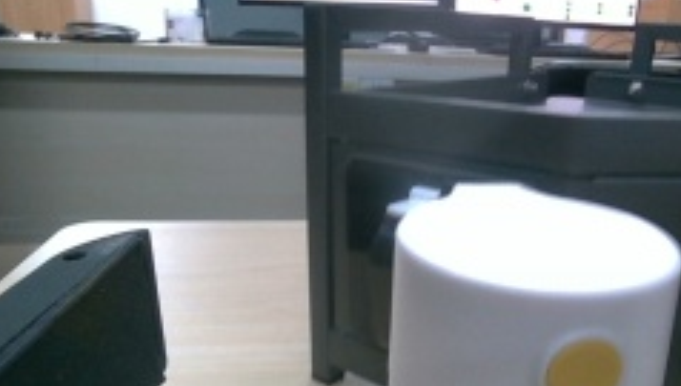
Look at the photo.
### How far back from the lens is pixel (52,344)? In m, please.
0.07 metres

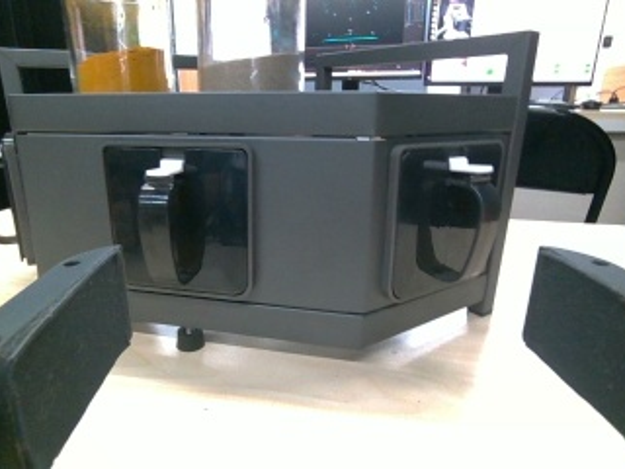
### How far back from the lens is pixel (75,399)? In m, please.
0.07 metres

